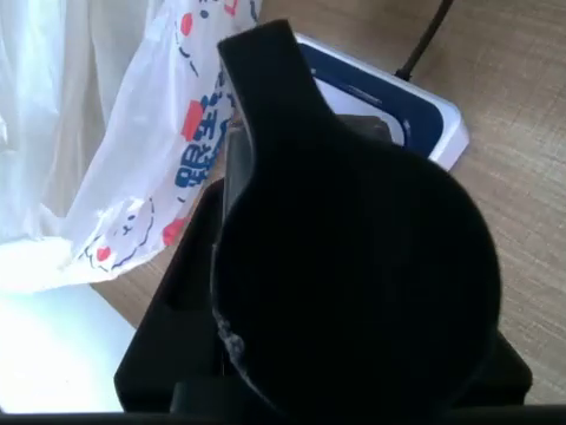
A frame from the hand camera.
The 3D distance between point (18, 267) and point (157, 246) comes to 0.095m.
Straight-line distance, point (38, 246) to point (14, 110): 0.138m.
Between point (390, 46) and point (157, 246), the one that comes first in depth is point (390, 46).
The vector from point (390, 46) to point (541, 79) has a length of 0.078m.
The depth of point (38, 246) is 0.236m.
